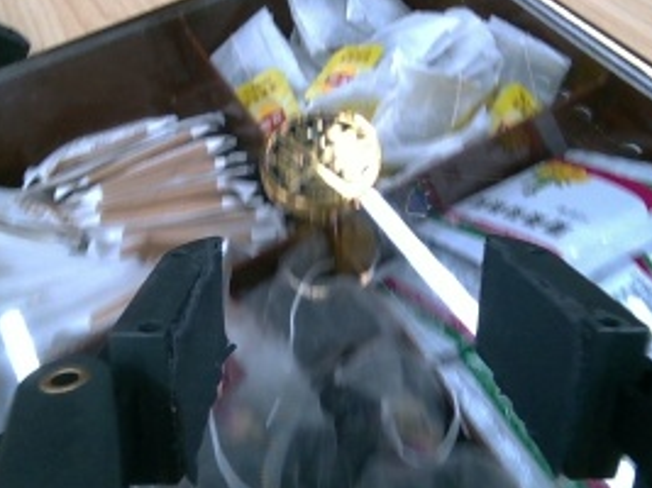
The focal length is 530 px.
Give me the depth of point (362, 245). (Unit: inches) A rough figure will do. I'd estimate 7 inches.
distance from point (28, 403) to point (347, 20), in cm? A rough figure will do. ~22 centimetres
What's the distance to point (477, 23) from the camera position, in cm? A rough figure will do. 22 centimetres, roughly.
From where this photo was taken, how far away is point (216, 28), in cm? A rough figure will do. Roughly 24 centimetres.
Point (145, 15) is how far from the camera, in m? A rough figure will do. 0.22 metres.
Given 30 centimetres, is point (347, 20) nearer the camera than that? yes
